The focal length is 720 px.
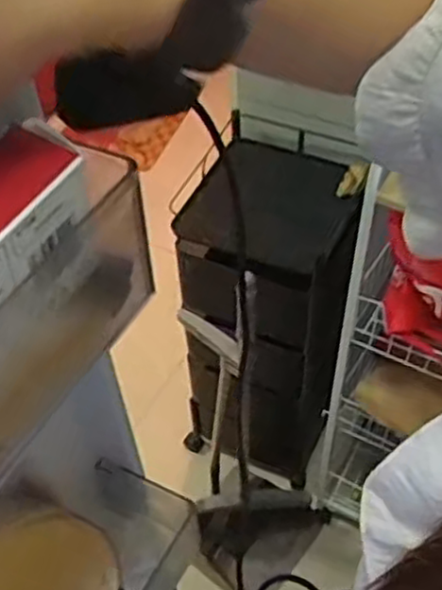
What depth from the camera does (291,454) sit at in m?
1.435

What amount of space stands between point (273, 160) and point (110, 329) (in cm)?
83.0

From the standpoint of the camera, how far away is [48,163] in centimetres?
29.1

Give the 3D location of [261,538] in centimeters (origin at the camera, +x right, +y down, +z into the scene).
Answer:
(8.5, 51.3, 146.9)

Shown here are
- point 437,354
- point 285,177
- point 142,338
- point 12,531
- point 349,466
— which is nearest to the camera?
point 12,531

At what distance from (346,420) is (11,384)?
38.94 inches

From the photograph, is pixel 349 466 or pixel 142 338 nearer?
pixel 349 466

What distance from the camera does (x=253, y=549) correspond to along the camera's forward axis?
57.67 inches

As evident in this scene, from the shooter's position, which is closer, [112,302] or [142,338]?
[112,302]

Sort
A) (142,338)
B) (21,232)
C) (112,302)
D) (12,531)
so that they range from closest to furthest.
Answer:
(21,232)
(112,302)
(12,531)
(142,338)

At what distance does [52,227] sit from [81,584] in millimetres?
388

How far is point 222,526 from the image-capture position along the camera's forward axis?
1.421 metres

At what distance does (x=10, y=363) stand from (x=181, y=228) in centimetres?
79.0

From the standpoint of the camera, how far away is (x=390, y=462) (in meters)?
0.299

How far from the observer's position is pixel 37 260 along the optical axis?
0.299m

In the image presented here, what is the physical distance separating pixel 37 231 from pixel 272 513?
4.210 feet

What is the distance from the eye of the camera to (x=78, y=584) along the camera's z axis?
574 millimetres

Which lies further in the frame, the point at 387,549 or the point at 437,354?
the point at 437,354

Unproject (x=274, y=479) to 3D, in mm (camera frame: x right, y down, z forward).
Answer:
(113, 394, 1497)

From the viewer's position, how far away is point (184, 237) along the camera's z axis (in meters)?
1.104

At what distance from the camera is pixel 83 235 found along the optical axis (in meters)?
0.323

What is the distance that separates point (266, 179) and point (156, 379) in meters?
0.616

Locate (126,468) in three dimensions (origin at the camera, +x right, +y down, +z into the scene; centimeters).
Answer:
(-8.7, 15.9, 64.0)
